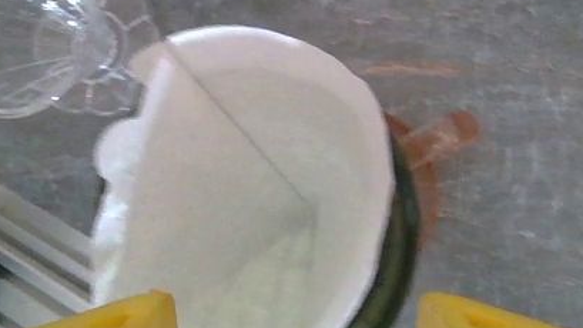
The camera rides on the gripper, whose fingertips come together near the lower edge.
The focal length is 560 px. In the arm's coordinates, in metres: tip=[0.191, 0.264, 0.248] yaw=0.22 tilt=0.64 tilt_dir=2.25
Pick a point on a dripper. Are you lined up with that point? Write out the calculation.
Dripper: at (401, 231)
Spot straight below the gripper: (357, 271)
Offset right in the picture ~ 0.008 m
Offset up in the picture ~ 0.007 m
Picture right, in the arm's axes = (cos(yaw), sin(yaw)) = (cos(0.22), sin(0.22)) = (0.976, 0.218)
Picture up, in the arm's axes = (-sin(yaw), cos(yaw)) = (-0.218, 0.976)
Move = offset right * picture right + offset up * picture up = 0.008 * (0.976, 0.218) + 0.007 * (-0.218, 0.976) = (0.006, 0.009) m
Target = tip + move = (0.191, 0.264) + (0.006, 0.009) = (0.197, 0.273) m
Distance to move = sqrt(0.006**2 + 0.009**2) = 0.011 m
Lined up (within 0.02 m)? 0.011 < 0.02, so yes
